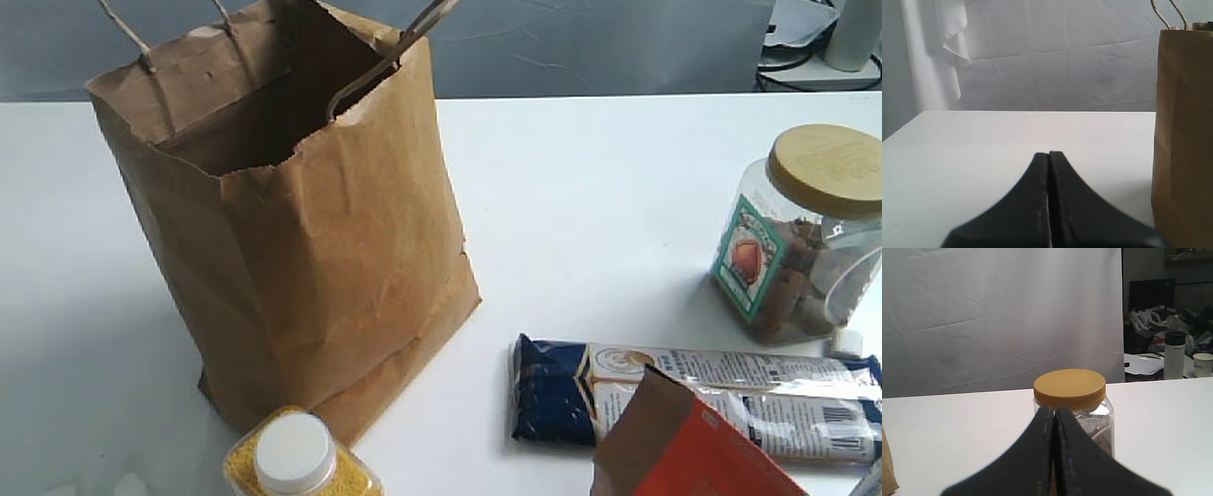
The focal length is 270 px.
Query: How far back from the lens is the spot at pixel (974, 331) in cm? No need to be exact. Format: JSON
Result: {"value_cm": 101}
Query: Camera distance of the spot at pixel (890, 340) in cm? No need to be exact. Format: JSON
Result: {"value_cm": 104}
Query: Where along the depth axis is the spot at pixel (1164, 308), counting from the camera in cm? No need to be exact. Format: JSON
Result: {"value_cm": 334}
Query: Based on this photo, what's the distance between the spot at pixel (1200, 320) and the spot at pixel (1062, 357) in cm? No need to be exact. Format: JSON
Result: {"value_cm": 275}
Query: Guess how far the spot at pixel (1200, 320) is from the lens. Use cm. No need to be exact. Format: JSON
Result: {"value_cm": 312}
